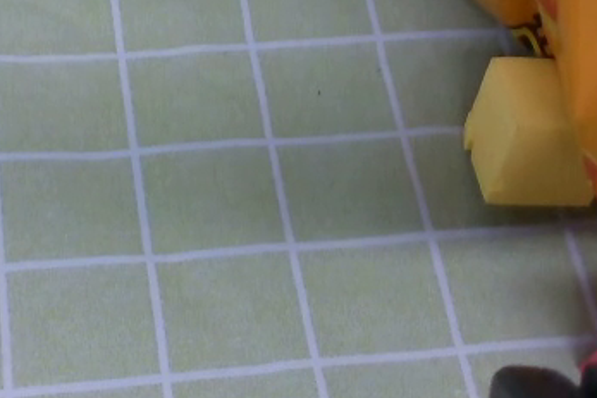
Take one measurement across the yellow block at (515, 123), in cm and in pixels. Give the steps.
Physical size ≈ 5.2 cm
Endpoints: (495, 57), (540, 206)
Apparent size = √((540 − 495)² + (206 − 57)²) = 156 px
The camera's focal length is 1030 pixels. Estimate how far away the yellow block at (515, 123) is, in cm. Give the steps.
Distance = focal length × physical size ÷ apparent size = 1030 × 5.2 ÷ 156 = 34.3 cm
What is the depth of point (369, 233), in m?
0.357
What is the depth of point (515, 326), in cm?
34.6
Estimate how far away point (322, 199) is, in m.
0.362
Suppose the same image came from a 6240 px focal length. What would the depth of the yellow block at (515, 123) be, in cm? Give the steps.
Distance = focal length × physical size ÷ apparent size = 6240 × 5.2 ÷ 156 = 208.0 cm
